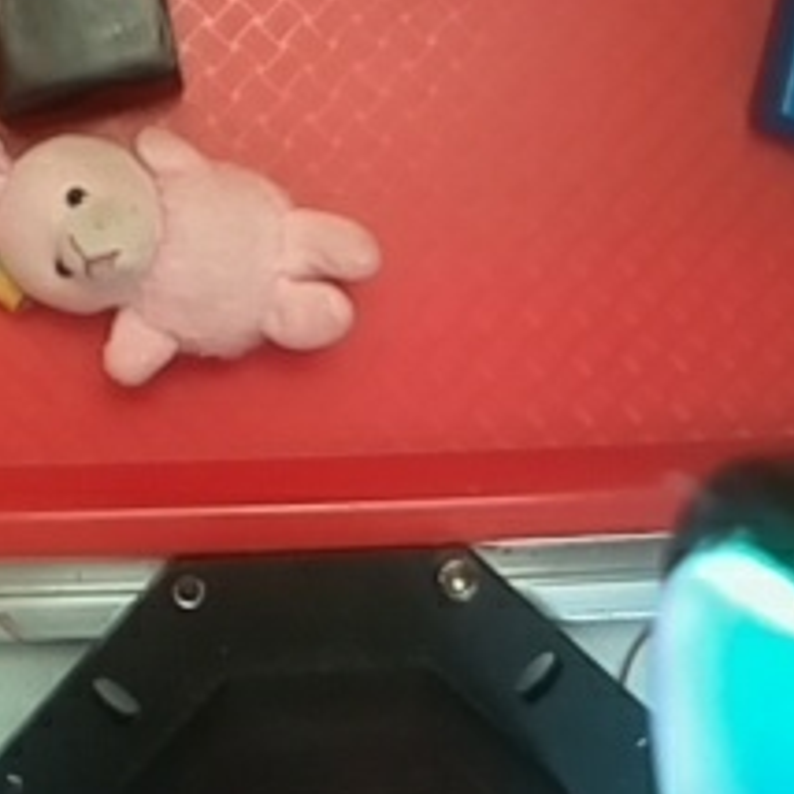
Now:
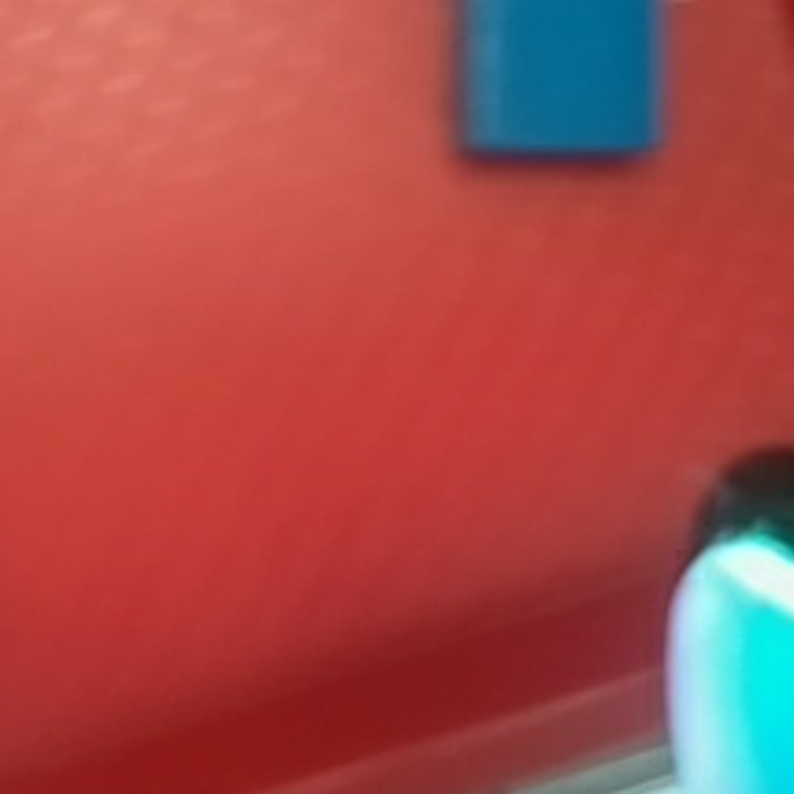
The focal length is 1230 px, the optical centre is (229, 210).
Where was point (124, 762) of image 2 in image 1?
[437, 460]
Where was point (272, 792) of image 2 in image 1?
[548, 495]
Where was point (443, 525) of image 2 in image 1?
[684, 361]
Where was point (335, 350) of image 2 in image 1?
[643, 227]
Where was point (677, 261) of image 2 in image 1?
out of view
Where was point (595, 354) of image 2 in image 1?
out of view
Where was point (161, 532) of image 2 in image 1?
[500, 313]
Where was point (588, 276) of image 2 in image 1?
out of view
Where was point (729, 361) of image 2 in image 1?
out of view
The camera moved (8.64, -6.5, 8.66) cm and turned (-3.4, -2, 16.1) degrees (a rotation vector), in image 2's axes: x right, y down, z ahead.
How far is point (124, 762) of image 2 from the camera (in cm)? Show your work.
In image 1: (437, 460)
Lens distortion: too large to triangulate
Depth by eye ≈ 19.5 cm
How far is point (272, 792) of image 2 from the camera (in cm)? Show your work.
In image 1: (548, 495)
Lens distortion: too large to triangulate
Depth by eye ≈ 18.5 cm
